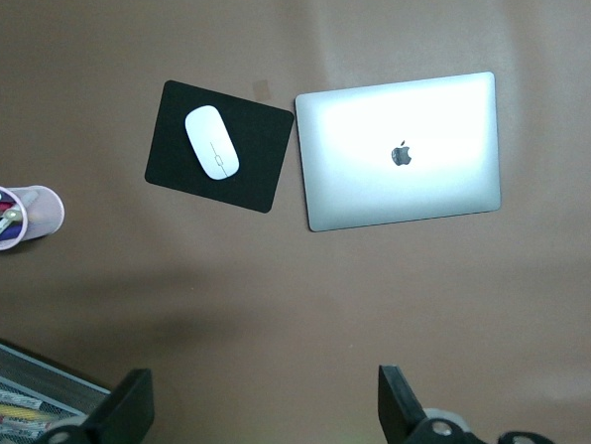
What distance is there between the spot at (231,216) and the spot at (31,35), in centimetres?
Answer:
41
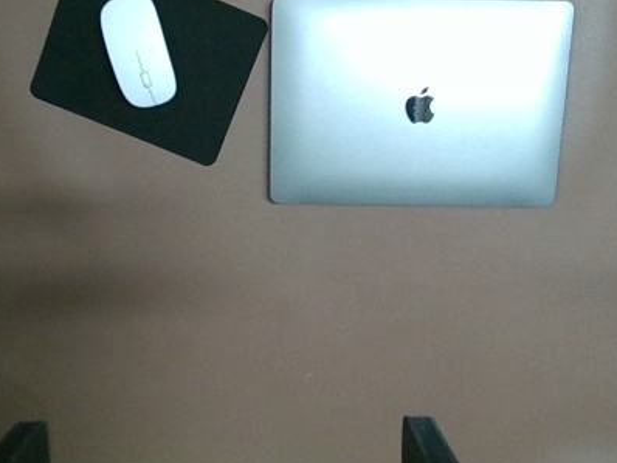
What distance is there between the spot at (406,264) and the spot at (205,121), in centimetres?
Answer:
27
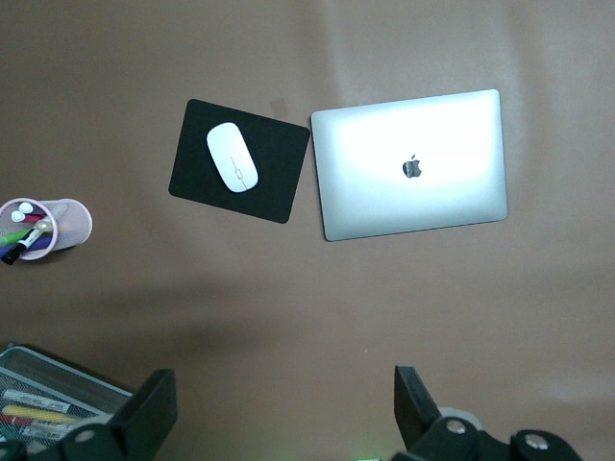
What distance is there between the spot at (203,29) and the spot at (501,167), in centimetres?
Answer:
53
